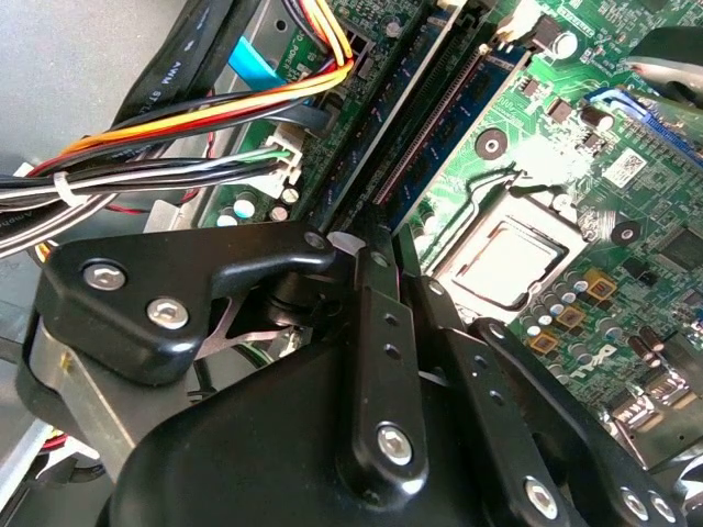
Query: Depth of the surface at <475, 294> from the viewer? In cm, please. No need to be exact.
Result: 19 cm
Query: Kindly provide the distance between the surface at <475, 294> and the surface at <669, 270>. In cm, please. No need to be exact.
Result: 9 cm
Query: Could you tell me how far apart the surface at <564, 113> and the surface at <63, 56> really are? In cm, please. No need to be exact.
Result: 18 cm
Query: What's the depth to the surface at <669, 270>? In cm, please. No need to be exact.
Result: 19 cm
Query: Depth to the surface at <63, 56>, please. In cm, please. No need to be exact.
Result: 16 cm
